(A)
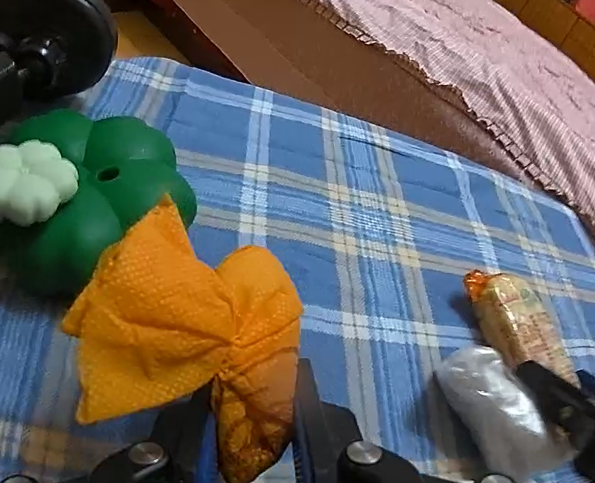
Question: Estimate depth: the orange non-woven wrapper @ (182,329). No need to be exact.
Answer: 8 centimeters

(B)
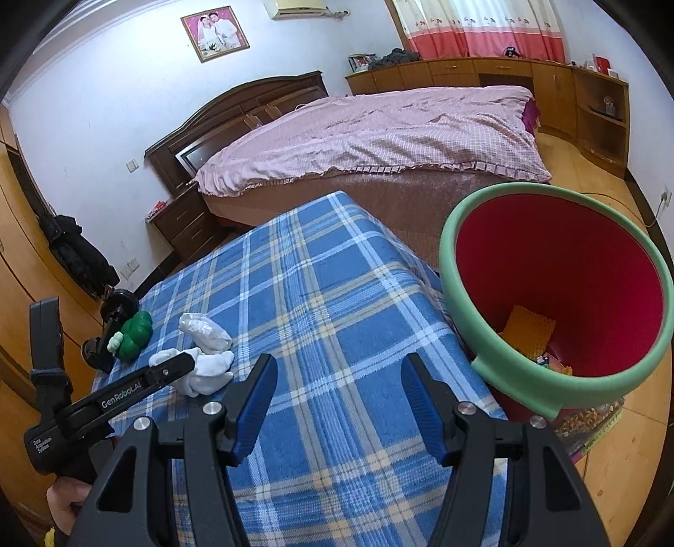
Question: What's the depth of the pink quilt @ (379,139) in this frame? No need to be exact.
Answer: 69 centimeters

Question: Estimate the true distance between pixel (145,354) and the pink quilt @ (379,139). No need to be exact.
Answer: 80 centimeters

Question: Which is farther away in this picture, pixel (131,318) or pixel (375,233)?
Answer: pixel (131,318)

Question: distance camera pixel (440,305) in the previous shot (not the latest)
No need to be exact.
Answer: 21 centimeters

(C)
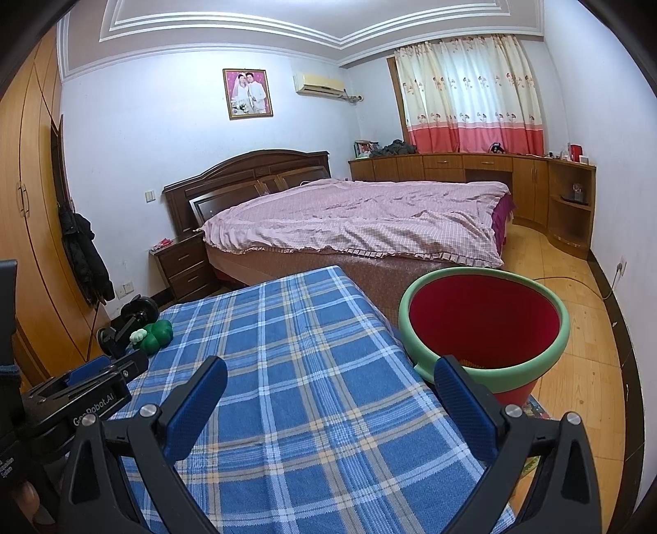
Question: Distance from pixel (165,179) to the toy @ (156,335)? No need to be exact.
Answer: 205 centimeters

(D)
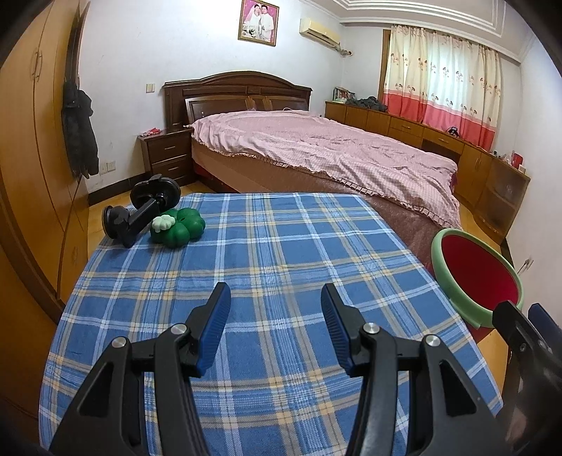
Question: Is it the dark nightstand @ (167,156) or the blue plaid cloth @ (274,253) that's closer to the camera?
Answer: the blue plaid cloth

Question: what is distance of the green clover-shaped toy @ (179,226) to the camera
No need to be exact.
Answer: 31 centimeters

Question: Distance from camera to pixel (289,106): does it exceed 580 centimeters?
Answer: no

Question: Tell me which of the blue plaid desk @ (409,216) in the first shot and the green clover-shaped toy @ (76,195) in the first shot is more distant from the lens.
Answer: the blue plaid desk

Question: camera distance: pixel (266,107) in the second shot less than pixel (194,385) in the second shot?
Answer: no

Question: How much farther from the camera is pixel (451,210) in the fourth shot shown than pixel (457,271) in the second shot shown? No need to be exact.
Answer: 45 centimeters

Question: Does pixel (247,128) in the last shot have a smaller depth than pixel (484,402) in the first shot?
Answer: no

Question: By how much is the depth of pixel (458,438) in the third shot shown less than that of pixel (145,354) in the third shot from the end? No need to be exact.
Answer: 13 centimeters

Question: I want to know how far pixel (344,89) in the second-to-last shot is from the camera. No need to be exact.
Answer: 293 centimeters

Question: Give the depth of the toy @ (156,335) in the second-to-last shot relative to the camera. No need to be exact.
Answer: 38 centimeters

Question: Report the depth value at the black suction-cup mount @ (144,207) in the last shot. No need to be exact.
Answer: 32 centimeters

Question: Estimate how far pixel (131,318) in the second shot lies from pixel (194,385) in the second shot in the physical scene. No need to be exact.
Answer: 30 centimeters

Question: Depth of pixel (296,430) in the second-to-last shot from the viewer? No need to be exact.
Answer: 22 centimeters

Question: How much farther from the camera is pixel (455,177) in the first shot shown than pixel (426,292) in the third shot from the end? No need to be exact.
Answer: 8 centimeters

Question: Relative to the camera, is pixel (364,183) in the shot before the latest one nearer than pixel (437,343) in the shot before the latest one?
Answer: no

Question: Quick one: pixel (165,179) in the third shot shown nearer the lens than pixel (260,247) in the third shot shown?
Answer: no

